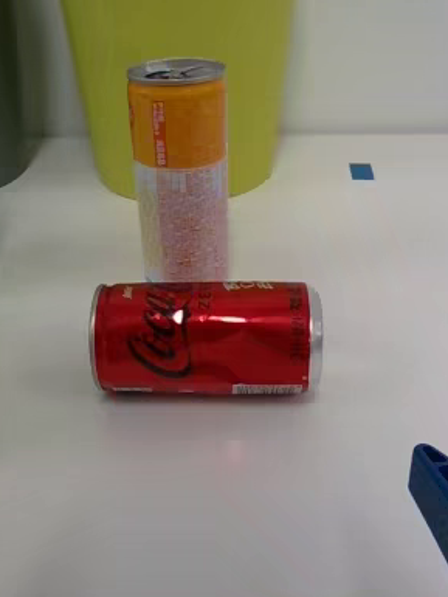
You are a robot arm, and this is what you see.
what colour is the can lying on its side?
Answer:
it's red with black lettering.
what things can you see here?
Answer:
two drink cans, a yellow-green container, a dark container at the edge, a small blue square and part of a blue gripper
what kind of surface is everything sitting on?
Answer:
everything is on a smooth, slightly shiny white surface.
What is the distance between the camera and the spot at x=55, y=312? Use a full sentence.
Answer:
From where the picture was taken, the spot at x=55, y=312 is about 36.3 cm away.
